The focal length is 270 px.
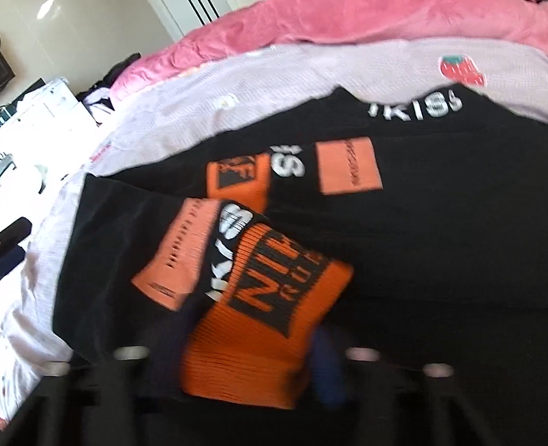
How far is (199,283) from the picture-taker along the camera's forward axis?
133 millimetres

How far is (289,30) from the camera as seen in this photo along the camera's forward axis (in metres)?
0.43

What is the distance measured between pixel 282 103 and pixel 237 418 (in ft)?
0.96

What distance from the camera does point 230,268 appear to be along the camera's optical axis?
0.415 ft

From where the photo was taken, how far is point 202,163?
23.4cm

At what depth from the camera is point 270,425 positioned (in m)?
0.09

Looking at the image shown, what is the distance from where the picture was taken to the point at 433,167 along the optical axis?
0.494 ft

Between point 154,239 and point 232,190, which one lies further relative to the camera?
point 232,190

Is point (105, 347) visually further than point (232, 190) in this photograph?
No

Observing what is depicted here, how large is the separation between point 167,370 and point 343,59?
39.4cm

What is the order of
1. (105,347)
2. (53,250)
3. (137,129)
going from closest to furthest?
(105,347) < (53,250) < (137,129)

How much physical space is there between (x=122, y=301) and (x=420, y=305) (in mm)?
162

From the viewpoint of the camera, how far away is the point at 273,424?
0.292 feet

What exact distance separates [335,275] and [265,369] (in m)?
0.05

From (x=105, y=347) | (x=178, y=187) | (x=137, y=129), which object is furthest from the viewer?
(x=137, y=129)

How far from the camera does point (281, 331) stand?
10.7cm

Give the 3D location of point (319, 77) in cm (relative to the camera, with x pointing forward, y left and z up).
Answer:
(30.1, -6.1, 18.3)

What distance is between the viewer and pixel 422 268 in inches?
4.42

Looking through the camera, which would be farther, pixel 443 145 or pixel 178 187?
pixel 178 187

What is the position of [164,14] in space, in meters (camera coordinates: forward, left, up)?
(2.342, 1.247, 2.584)

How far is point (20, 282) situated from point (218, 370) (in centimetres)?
35.0

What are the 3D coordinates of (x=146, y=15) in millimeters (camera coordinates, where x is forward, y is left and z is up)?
(2144, 1379, 2430)

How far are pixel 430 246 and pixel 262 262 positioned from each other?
8.4 cm
